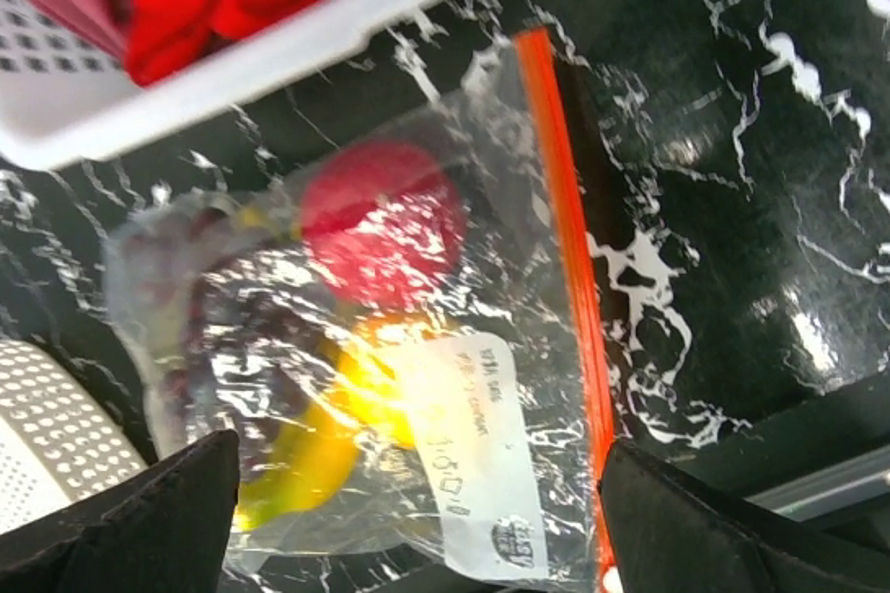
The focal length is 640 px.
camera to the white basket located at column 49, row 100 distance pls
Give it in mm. 302mm
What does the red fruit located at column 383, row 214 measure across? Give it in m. 0.068m
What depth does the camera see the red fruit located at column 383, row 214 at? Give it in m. 0.267m
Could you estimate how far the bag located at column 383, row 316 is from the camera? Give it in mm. 283mm
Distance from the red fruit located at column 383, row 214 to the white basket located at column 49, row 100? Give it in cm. 17.8cm
